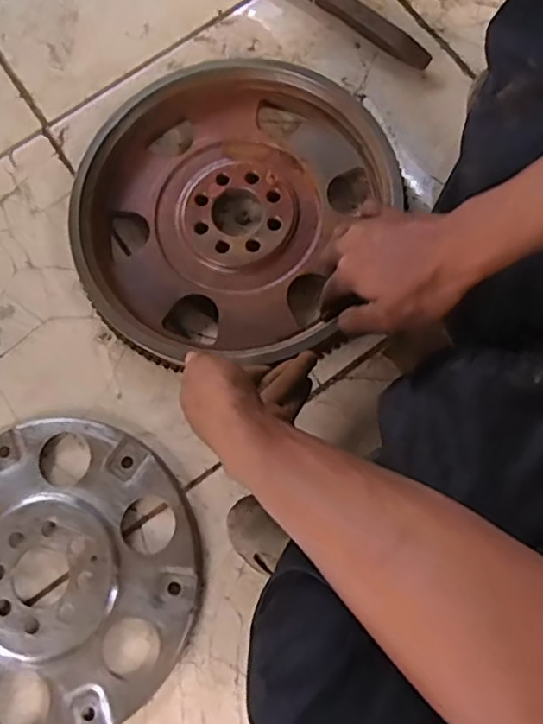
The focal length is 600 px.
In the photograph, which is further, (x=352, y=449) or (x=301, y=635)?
(x=352, y=449)

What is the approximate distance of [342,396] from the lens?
56.2cm

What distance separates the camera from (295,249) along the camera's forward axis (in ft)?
1.881

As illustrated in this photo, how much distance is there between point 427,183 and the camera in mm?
588

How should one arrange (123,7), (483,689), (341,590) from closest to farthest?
(483,689) < (341,590) < (123,7)

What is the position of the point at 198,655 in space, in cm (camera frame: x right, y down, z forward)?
(-6.0, 24.8, 53.5)

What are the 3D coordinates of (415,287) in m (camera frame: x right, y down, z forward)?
(0.103, -0.053, 0.414)

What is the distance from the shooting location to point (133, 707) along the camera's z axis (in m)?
0.531

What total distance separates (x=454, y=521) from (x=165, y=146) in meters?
0.496

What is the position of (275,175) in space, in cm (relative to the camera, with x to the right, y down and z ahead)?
(0.5, -18.4, 57.6)

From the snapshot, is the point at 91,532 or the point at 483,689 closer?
the point at 483,689

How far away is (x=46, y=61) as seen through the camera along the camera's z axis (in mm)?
653

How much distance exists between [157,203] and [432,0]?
38.6 cm

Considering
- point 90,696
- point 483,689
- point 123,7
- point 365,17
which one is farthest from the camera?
point 123,7

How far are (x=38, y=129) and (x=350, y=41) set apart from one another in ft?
1.152

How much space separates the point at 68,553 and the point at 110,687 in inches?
4.54

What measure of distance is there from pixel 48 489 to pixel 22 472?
0.031 metres

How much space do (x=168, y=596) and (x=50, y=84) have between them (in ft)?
1.773

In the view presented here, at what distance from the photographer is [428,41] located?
61.6cm

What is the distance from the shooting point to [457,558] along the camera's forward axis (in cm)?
29.0

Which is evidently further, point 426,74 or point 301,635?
point 426,74

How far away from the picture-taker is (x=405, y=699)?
0.286 metres

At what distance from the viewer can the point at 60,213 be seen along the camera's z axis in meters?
0.626
